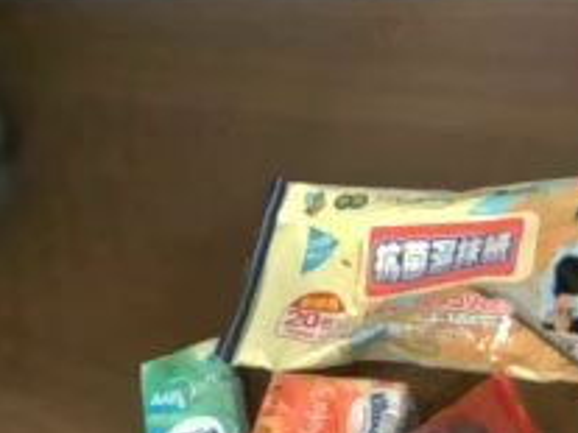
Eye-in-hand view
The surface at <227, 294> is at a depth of 58 cm.
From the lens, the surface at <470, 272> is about 48 cm away.
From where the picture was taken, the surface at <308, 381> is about 48 cm away.
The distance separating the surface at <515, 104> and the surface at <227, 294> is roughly 23 cm.
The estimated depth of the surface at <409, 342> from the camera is 47 cm.
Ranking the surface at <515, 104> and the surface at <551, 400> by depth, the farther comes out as the surface at <515, 104>.
